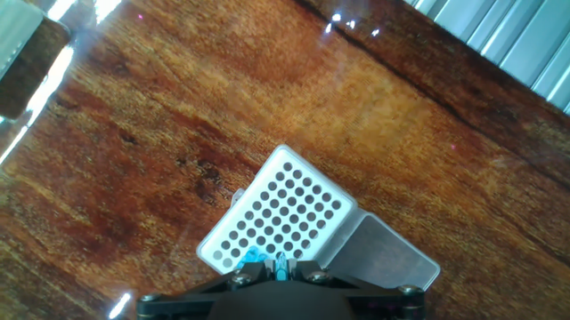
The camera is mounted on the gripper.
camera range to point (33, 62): 15.7 in
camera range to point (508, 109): 15.6 in
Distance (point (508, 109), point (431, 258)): 6.5 in
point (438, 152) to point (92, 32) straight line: 14.2 in
